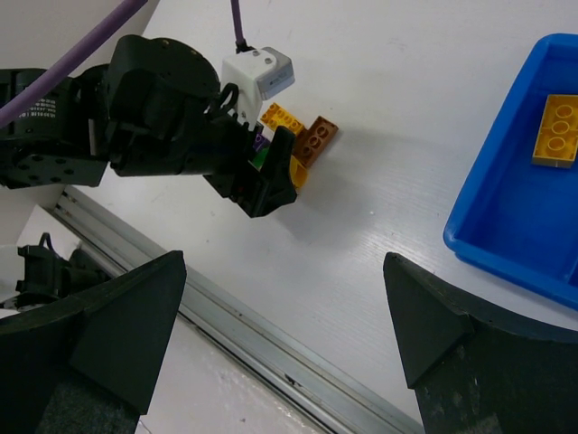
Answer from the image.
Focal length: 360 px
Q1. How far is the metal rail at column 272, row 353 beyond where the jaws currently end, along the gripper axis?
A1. 6.5 cm

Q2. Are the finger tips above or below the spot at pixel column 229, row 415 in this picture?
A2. Above

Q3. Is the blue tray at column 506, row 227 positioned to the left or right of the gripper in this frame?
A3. Right

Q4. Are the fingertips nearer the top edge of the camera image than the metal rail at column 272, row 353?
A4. Yes

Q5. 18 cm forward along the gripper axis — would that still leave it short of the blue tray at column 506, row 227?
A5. No

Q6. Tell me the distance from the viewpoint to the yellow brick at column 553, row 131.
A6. 32.1 cm

